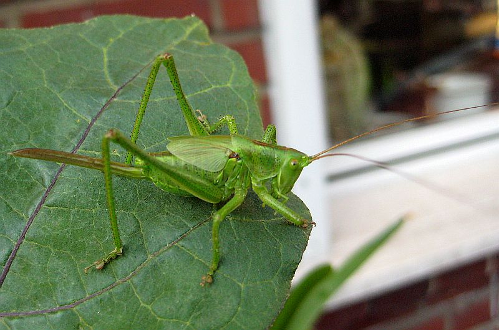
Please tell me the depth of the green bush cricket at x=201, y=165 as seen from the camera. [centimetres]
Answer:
12.8 cm
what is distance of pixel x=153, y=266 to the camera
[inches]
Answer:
3.6 in
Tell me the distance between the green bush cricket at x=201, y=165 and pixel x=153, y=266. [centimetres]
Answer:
3.8 cm
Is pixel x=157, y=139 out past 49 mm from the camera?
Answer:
yes
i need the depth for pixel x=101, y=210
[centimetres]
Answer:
9.7 cm
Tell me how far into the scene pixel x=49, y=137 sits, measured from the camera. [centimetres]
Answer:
9.8 cm
